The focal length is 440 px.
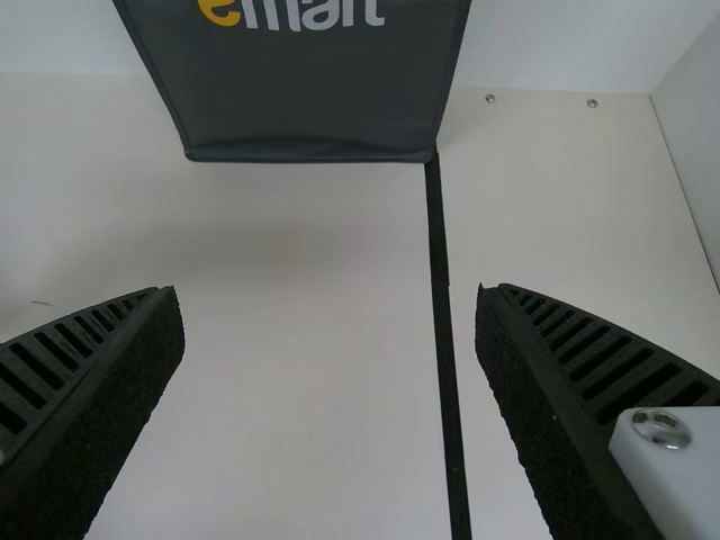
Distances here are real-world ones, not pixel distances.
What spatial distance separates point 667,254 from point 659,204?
0.228ft

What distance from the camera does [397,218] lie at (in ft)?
1.648

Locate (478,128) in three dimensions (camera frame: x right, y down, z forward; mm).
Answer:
(151, -180, 564)

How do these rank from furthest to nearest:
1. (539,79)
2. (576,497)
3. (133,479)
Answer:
1. (539,79)
2. (133,479)
3. (576,497)

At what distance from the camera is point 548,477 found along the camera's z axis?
75 millimetres

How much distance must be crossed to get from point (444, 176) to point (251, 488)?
0.390 metres

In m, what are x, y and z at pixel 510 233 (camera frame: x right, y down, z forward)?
(0.169, -0.041, 0.501)

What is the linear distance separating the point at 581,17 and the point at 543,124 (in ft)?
0.405

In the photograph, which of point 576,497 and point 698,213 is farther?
point 698,213

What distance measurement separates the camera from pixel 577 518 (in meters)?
0.066

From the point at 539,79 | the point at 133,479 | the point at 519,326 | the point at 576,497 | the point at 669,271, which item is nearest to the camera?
the point at 576,497

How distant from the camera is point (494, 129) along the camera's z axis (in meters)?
0.565

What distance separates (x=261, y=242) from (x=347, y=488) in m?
0.260

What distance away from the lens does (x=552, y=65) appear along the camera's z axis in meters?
0.564

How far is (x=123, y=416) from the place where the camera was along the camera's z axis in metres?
0.085

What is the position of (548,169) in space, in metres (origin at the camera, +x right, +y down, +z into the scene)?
(0.231, -0.124, 0.542)

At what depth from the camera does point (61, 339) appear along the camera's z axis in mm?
86

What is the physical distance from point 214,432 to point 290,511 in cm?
9.7

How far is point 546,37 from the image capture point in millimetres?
529

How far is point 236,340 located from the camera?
0.435 meters

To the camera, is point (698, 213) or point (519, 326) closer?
point (519, 326)

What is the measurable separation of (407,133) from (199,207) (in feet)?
0.817

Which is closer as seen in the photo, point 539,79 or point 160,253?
point 160,253
